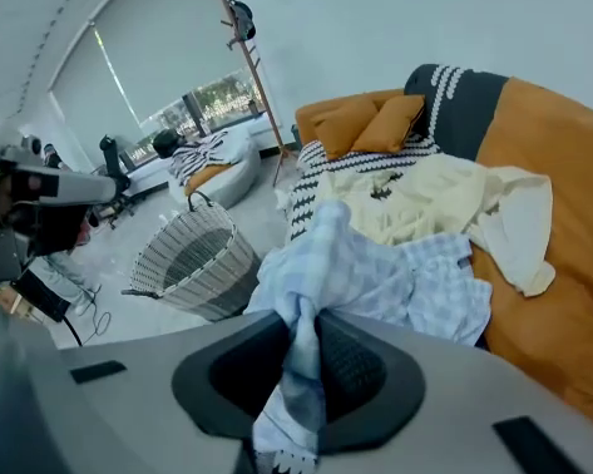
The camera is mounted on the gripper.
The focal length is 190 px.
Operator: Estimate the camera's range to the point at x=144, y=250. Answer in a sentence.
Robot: The image puts the point at x=144, y=250 at a depth of 61.1cm.
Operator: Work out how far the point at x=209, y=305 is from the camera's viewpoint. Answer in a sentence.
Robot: The camera's distance to the point at x=209, y=305 comes out to 53.3cm.
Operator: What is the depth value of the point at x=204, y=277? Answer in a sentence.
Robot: In camera coordinates, the point at x=204, y=277 has a depth of 44.8cm.
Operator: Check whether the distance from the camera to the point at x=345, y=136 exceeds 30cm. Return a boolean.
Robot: True
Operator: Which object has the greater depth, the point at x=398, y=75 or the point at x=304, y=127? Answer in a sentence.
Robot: Between the point at x=398, y=75 and the point at x=304, y=127, the greater distance from the camera belongs to the point at x=398, y=75.
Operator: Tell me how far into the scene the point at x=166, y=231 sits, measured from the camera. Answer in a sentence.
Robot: The distance from the camera to the point at x=166, y=231 is 67.2cm.
